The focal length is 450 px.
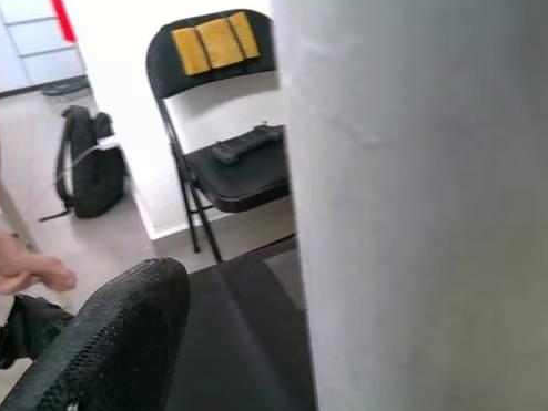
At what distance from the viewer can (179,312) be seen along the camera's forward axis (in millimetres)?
86

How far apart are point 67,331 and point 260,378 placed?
22.3cm

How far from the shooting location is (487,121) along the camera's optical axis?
0.042 metres

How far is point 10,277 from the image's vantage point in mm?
864

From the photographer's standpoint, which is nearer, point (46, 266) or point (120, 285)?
point (120, 285)

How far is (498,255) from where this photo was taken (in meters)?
0.048

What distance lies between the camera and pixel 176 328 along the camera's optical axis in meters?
0.084

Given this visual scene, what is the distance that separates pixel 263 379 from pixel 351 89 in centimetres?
25.8

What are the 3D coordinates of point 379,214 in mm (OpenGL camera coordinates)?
(12, -1, -50)

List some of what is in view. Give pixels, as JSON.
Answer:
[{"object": "folding chair", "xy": [236, 183]}]

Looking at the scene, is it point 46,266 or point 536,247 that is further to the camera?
point 46,266

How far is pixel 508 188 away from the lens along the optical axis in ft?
0.147

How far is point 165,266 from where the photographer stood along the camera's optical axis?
0.298ft

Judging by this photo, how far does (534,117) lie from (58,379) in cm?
6.6

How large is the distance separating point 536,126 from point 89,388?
64 mm

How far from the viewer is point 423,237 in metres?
0.049

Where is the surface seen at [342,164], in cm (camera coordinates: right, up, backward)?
(0.8, 0.5, -5.1)
